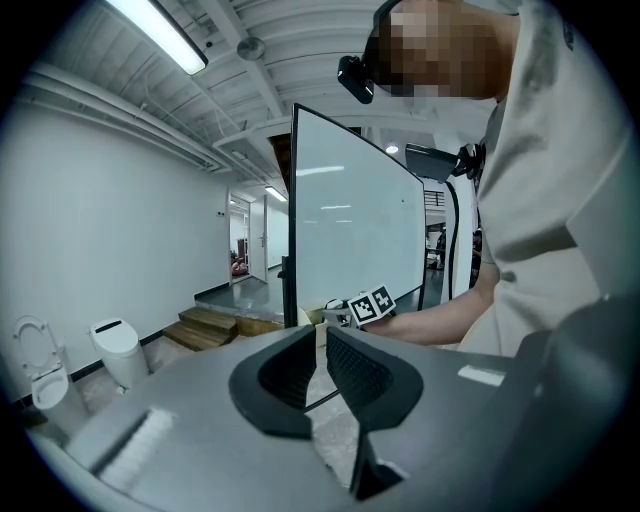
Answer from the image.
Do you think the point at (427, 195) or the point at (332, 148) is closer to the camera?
That would be the point at (332, 148).
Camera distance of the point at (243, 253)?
Approximately 393.3 centimeters.
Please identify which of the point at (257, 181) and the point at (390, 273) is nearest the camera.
Going with the point at (390, 273).
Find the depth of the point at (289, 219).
Maybe 45.8 centimeters.
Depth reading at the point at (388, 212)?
77.3 centimeters from the camera.
